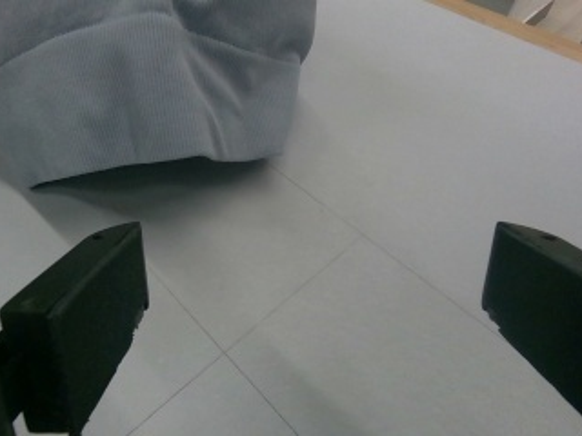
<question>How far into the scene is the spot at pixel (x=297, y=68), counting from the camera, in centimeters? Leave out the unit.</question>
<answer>22.3</answer>
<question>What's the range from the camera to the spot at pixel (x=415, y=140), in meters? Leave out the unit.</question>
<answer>0.265</answer>
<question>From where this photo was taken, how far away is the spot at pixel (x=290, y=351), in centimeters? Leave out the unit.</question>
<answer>16.6</answer>
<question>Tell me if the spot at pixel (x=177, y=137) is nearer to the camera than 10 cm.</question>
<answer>No.</answer>
